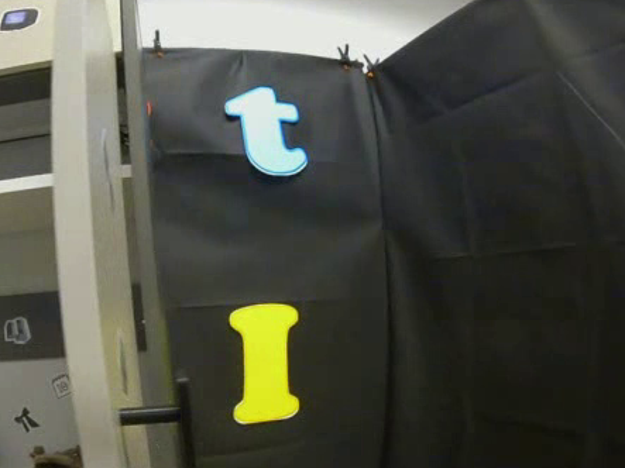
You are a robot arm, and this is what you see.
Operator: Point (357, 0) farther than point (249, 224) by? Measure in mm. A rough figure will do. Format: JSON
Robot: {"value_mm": 488}
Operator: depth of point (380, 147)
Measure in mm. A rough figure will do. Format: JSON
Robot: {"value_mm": 1326}
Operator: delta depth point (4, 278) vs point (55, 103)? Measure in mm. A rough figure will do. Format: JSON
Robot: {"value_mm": 435}
